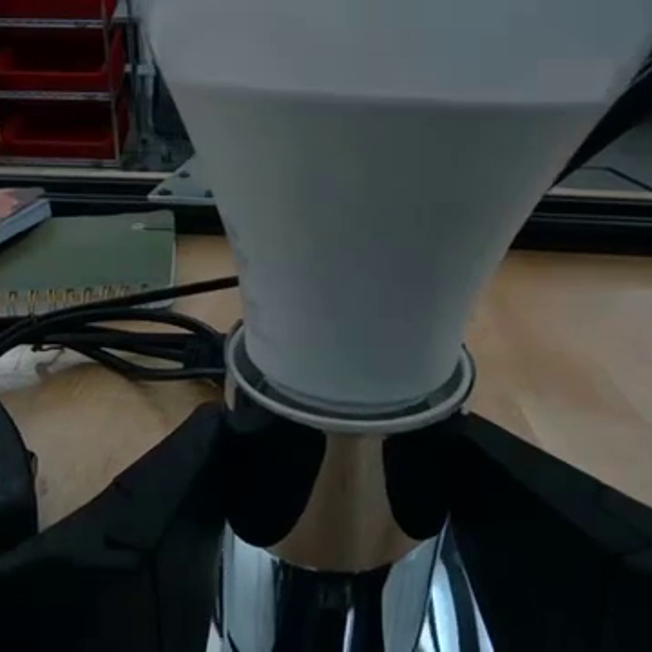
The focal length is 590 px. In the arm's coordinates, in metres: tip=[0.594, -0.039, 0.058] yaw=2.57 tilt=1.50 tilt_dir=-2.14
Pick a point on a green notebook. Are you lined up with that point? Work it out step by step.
Green notebook: pixel (86, 259)
Going straight down, the gripper lands at: (315, 645)
Error right in the image ≈ -0.112 m
Error up in the image ≈ 0.199 m
Image right, in the arm's axes = (cos(yaw), sin(yaw)) = (cos(2.57), sin(2.57)) = (-0.841, 0.541)
Image up, in the arm's axes = (-sin(yaw), cos(yaw)) = (-0.541, -0.841)
Move = error right × image right + error up × image up = -0.112 × (-0.841, 0.541) + 0.199 × (-0.541, -0.841) = (-0.013, -0.228) m
New position = tip + move = (0.594, -0.039) + (-0.013, -0.228) = (0.581, -0.267) m
Length of the move = √((-0.013)² + (-0.228)²) = 0.228 m
Lined up (within 0.02 m)? 0.228 ≥ 0.02, so no
